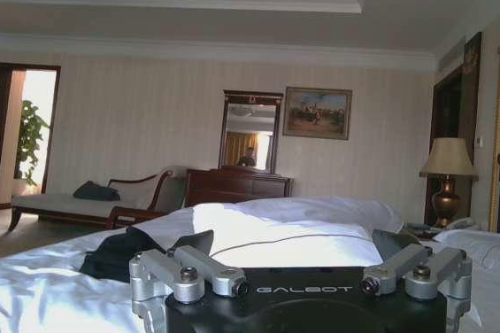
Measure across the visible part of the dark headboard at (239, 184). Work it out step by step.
Actual size ≈ 111.2 cm
Edge pixels: (186, 188), (290, 182)
Apparent size = √((290 - 186)² + (188 - 182)²) = 104 px
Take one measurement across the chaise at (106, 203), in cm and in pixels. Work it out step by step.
Actual size ≈ 182.3 cm
Edge pixels: (10, 222), (183, 188)
Apparent size = √((183 - 10)² + (222 - 188)²) = 176 px
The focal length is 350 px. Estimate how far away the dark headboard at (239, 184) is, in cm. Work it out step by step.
Distance from the camera = focal length × actual size / apparent size = 350 × 111.2 / 104 = 374.2 cm
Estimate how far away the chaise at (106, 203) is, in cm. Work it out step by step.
Distance from the camera = focal length × actual size / apparent size = 350 × 182.3 / 176 = 362.5 cm
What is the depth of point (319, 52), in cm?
407.6
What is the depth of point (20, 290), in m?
0.73
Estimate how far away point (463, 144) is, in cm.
263.2
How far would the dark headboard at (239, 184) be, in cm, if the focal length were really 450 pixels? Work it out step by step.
Distance from the camera = focal length × actual size / apparent size = 450 × 111.2 / 104 = 481.2 cm
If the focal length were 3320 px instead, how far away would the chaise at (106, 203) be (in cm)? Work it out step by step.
Distance from the camera = focal length × actual size / apparent size = 3320 × 182.3 / 176 = 3438.8 cm
